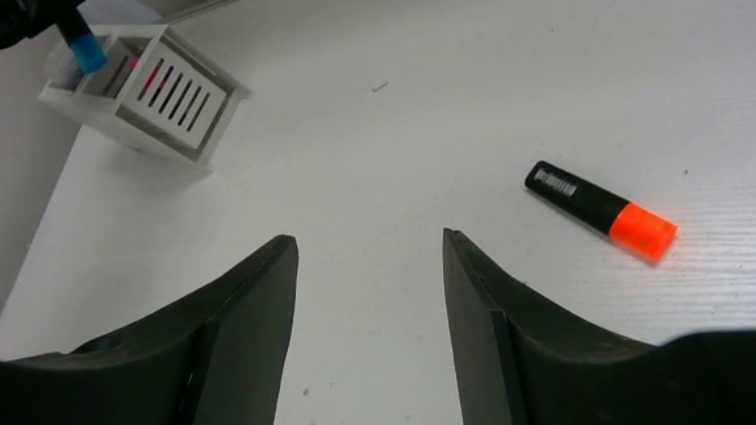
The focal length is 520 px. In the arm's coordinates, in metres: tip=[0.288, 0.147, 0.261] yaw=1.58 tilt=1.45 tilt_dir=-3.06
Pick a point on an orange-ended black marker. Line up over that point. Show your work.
Orange-ended black marker: at (631, 225)
Going straight down, the gripper lands at: (567, 382)
Gap right in the picture ≈ 0.062 m
Gap up in the picture ≈ 0.086 m
Picture right, in the arm's axes = (cos(yaw), sin(yaw)) = (cos(1.58), sin(1.58)) = (-0.009, 1.000)
Picture up, in the arm's axes = (-sin(yaw), cos(yaw)) = (-1.000, -0.009)
Move = gap right × picture right + gap up × picture up = 0.062 × (-0.009, 1.000) + 0.086 × (-1.000, -0.009) = (-0.087, 0.061) m
New position = tip + move = (0.288, 0.147) + (-0.087, 0.061) = (0.201, 0.208) m
Length of the move = √((-0.087)² + 0.061²) = 0.106 m
Lined up already (within 0.02 m)? 0.106 ≥ 0.02, so no
